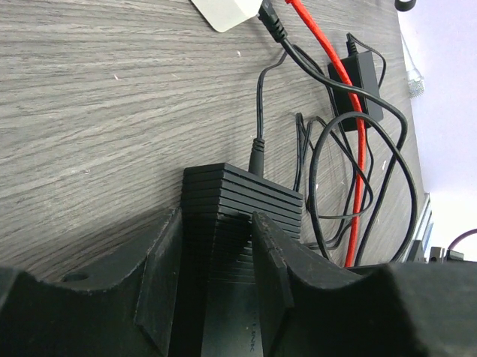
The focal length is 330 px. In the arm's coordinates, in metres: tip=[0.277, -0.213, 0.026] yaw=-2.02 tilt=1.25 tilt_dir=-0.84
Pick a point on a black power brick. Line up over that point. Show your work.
Black power brick: at (357, 62)
Going straight down, the gripper lands at: (216, 217)
Offset right in the image ≈ 0.180 m
Offset up in the image ≈ 0.154 m
Image right, in the arm's axes = (cos(yaw), sin(yaw)) = (cos(-2.02), sin(-2.02)) = (-0.434, -0.901)
Image up, in the arm's axes = (-sin(yaw), cos(yaw)) = (0.901, -0.434)
Move = offset right × image right + offset up × image up = 0.180 × (-0.434, -0.901) + 0.154 × (0.901, -0.434) = (0.061, -0.229) m
Target = tip + move = (0.277, -0.213) + (0.061, -0.229) = (0.338, -0.442) m
Length of the move = √(0.061² + (-0.229)²) = 0.237 m
Lined up to begin with (within 0.02 m)? 0.237 ≥ 0.02, so no
